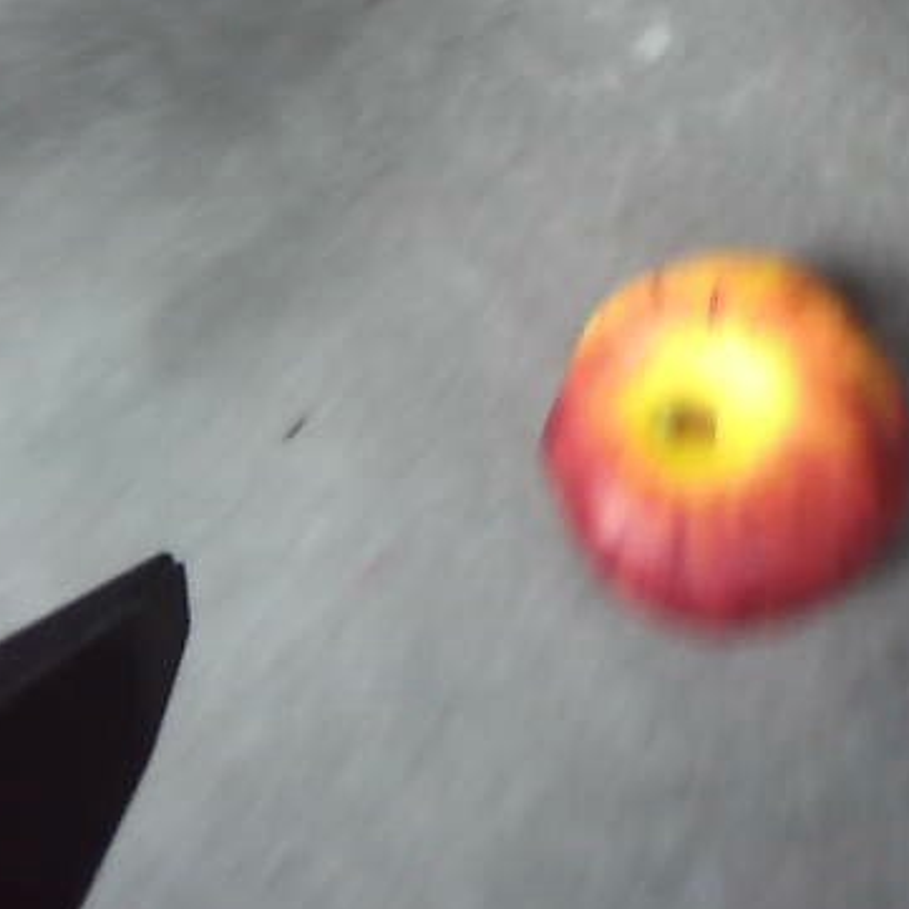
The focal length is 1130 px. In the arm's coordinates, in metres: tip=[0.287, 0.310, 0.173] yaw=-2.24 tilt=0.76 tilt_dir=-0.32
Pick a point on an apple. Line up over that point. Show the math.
Apple: pixel (728, 429)
Going straight down, the gripper lands at: (742, 636)
Offset right in the image: about 0.001 m
Offset up in the image: about 0.034 m
Image right, in the arm's axes = (cos(yaw), sin(yaw)) = (cos(-2.24), sin(-2.24)) = (-0.620, -0.784)
Image up, in the arm's axes = (-sin(yaw), cos(yaw)) = (0.784, -0.620)
Move = offset right * image right + offset up * image up = 0.001 * (-0.620, -0.784) + 0.034 * (0.784, -0.620) = (0.026, -0.022) m
New position = tip + move = (0.287, 0.310) + (0.026, -0.022) = (0.313, 0.288) m
Distance to move = sqrt(0.026^2 + (-0.022)^2) = 0.034 m
Lined up before moving (within 0.02 m)? 0.034 >= 0.02, so no
